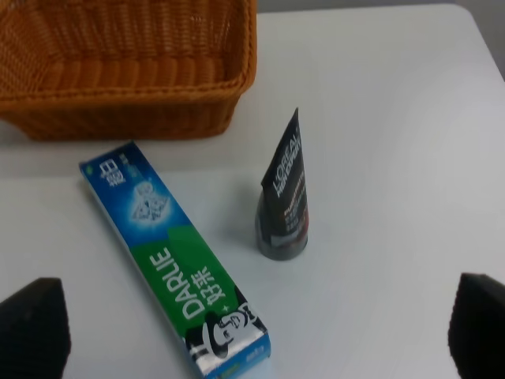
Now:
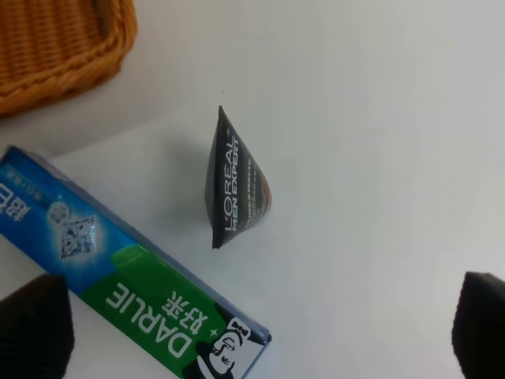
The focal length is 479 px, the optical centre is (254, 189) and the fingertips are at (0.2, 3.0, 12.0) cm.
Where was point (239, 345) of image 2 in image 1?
[243, 325]
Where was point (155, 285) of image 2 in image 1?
[193, 258]
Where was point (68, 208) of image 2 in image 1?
[152, 187]
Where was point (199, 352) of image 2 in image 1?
[206, 320]
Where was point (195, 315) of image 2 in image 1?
[215, 290]
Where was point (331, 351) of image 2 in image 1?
out of view
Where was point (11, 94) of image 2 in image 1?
[154, 93]
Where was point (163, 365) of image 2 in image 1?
[170, 321]
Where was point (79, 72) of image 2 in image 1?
[205, 93]
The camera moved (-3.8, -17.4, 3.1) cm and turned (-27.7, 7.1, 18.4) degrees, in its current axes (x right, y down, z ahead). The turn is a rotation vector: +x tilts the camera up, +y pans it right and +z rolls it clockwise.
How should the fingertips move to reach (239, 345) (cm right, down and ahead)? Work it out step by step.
Match in image 1: (243, 325)
Lens distortion: small
Corrected for the turn = (243, 325) rotated by (27.7, -7.1, -18.4) degrees = (190, 99)
Parallax in y = 99 - 345 = -246 px
Pixels from centre = 99 - 189 = -90 px
Depth = (focal length × move down - pixels from centre × move ahead) / parallax = (479 × (-17.4) - (-90) × 3.1) / (-246) = (-8334.6 - (-279)) / (-246) = -8055.6 / (-246) = 32.7 cm
Right of the camera ≈ -1.0 cm
Down from the camera ≈ 10.5 cm
Offset = (right, down, depth) - fingertips = (-1.0, 10.5, 32.7) - (0.2, 3.0, 12.0) = (-1.2, 7.5, 20.7) cm
If I closed now, would that point be between the fingertips? no
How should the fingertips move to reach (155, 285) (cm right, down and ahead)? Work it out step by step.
Match in image 1: (193, 258)
Lens distortion: small
Corrected for the turn = (193, 258) rotated by (27.7, -7.1, -18.4) degrees = (115, 50)
Parallax in y = 50 - 285 = -235 px
Pixels from centre = 50 - 189 = -139 px
Depth = (focal length × move down - pixels from centre × move ahead) / parallax = (479 × (-17.4) - (-139) × 3.1) / (-235) = (-8334.6 - (-430.9)) / (-235) = -7903.7 / (-235) = 33.6 cm
Right of the camera = (x - centre x) × depth / focal length = (155 - 254) × 33.6 / 479 = -6.9 cm
Down from the camera = (y - centre y) × depth / focal length = (285 - 189) × 33.6 / 479 = 6.7 cm
Offset = (right, down, depth) - fingertips = (-6.9, 6.7, 33.6) - (0.2, 3.0, 12.0) = (-7.1, 3.7, 21.6) cm
If I closed now, would that point be between the fingertips? no
